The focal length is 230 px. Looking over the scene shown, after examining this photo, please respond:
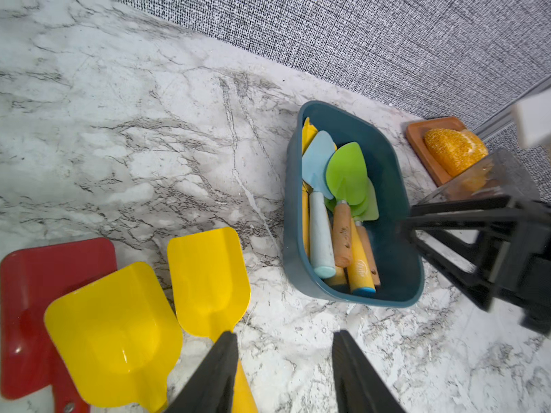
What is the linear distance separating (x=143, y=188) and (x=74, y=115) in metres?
0.095

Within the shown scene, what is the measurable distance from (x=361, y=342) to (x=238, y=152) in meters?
0.257

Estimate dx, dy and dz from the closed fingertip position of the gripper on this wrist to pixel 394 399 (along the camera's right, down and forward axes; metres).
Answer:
(0.029, -0.003, -0.034)

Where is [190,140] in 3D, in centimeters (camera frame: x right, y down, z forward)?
(-9.9, -7.2, 27.6)

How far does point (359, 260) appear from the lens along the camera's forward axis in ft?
0.811

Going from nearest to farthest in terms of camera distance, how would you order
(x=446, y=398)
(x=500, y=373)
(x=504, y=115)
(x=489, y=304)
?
1. (x=489, y=304)
2. (x=446, y=398)
3. (x=500, y=373)
4. (x=504, y=115)

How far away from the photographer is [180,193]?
0.808ft

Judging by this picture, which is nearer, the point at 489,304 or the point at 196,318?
the point at 489,304

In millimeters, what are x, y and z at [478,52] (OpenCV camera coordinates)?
(427, -303, 479)

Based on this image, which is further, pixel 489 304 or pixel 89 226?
pixel 89 226

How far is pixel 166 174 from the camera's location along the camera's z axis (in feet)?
0.815

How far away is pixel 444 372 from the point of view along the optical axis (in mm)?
287

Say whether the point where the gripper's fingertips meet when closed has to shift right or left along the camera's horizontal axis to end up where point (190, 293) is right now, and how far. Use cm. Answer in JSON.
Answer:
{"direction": "left", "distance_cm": 7.6}

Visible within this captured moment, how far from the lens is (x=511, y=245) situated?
0.139 metres

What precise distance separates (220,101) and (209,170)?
108 mm

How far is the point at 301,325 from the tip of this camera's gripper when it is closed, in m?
0.160

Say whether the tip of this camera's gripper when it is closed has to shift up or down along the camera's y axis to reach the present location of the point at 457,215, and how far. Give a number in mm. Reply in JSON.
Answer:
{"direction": "up", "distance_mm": 45}

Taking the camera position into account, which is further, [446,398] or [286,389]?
[446,398]

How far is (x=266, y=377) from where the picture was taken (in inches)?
8.19

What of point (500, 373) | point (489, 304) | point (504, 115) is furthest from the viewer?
point (504, 115)

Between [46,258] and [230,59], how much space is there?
330mm

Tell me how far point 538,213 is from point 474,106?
0.648 meters

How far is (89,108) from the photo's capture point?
0.242m

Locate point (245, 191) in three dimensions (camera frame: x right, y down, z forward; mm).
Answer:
(-35, -17, 279)

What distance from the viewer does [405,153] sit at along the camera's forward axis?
47.1cm

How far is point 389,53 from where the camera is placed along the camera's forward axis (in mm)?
455

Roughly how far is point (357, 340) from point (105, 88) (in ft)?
1.255
